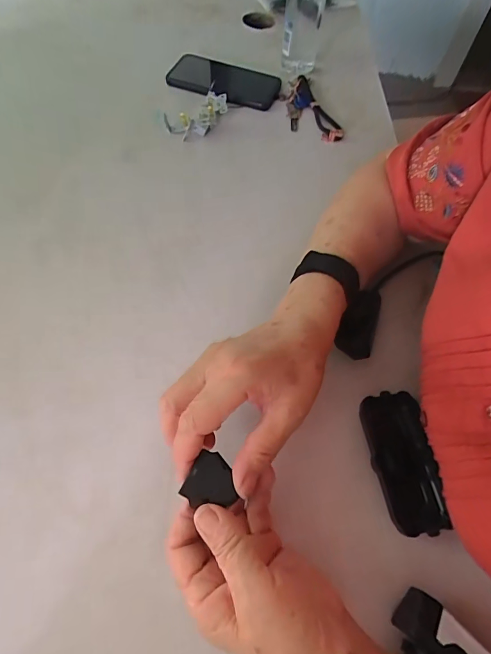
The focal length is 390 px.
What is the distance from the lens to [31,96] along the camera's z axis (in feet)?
2.630

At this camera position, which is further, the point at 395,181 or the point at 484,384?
the point at 395,181

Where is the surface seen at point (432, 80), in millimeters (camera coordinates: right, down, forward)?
(1058, -1394, 2185)

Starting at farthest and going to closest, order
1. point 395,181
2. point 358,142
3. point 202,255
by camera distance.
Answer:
point 358,142 > point 202,255 > point 395,181

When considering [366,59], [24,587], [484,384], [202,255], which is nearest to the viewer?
[484,384]

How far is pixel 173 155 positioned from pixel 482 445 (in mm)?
510

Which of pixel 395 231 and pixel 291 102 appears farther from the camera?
pixel 291 102

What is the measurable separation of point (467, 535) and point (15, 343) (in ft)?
1.327

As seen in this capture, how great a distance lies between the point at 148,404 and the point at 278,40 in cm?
81.8

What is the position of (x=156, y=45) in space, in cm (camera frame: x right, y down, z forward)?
(-15.7, -50.0, 68.6)

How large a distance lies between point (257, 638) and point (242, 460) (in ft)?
0.318

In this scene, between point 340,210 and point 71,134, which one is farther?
point 71,134

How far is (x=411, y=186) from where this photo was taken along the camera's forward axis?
1.172 feet

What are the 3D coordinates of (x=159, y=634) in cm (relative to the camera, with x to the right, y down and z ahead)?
(-6.2, 22.2, 28.0)

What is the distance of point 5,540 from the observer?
304 mm

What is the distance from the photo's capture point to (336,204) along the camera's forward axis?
38.8 centimetres

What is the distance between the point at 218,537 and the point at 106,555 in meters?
0.117

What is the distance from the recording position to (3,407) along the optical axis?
1.151 feet

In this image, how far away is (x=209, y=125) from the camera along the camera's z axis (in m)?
0.546

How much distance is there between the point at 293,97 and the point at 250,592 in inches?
25.27

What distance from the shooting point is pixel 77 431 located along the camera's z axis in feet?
1.138

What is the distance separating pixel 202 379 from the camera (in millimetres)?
275

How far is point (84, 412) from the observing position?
13.99 inches
